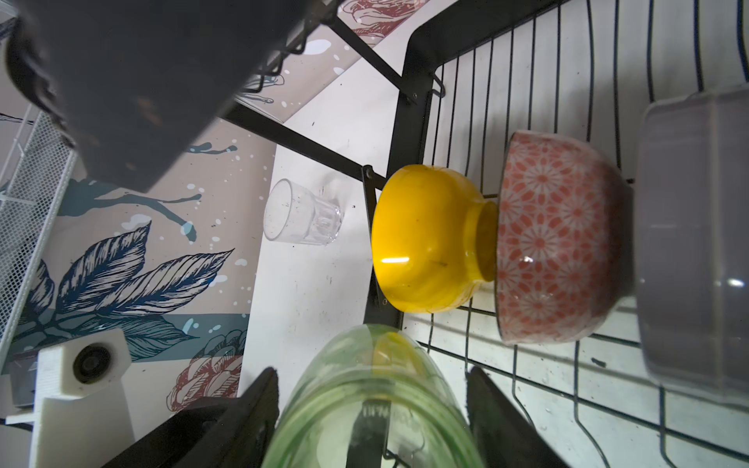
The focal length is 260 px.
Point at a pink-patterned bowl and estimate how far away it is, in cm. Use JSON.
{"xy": [565, 192], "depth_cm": 10.7}
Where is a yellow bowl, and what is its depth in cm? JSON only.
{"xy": [435, 220], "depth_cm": 16.1}
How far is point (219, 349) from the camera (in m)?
0.589
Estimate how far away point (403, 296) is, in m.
0.178
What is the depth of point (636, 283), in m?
0.086
